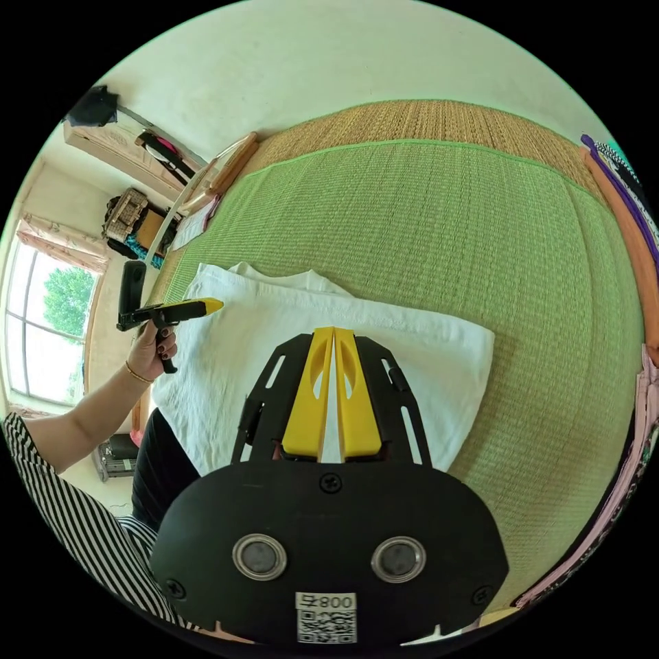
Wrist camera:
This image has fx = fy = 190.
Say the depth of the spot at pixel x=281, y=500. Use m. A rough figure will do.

About 0.04 m from the camera.

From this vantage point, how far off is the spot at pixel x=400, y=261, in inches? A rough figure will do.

It's 9 in away.

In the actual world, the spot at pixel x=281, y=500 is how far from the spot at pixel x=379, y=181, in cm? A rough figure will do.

Roughly 38 cm.

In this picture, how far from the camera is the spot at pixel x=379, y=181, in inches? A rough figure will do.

The spot at pixel x=379, y=181 sits about 10 in away.

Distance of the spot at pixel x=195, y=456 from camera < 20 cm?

nope

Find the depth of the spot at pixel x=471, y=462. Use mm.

145 mm or so.

